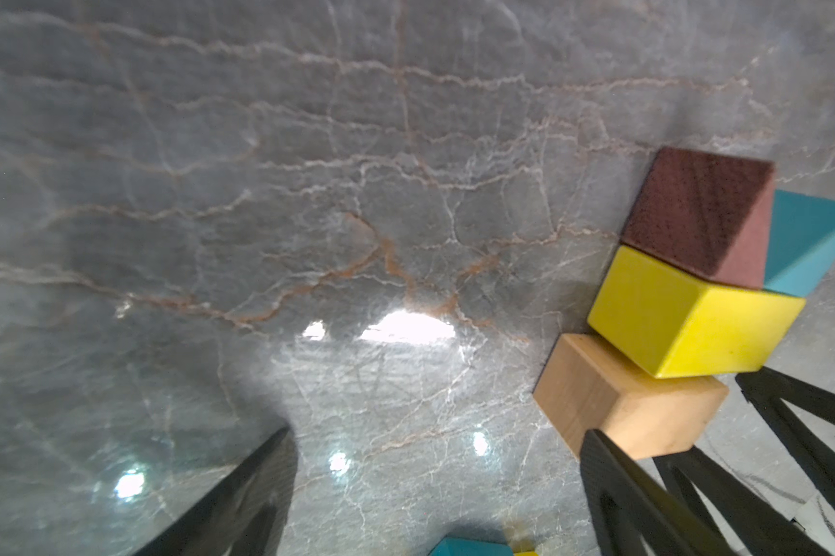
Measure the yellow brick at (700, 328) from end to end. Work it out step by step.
True size ≈ 6.0 cm
Edges: (596, 298), (772, 350)
Apparent size = √((772 - 596)² + (350 - 298)²) = 184 px
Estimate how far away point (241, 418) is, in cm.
7.7
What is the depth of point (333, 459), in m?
0.092
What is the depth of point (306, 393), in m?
0.081
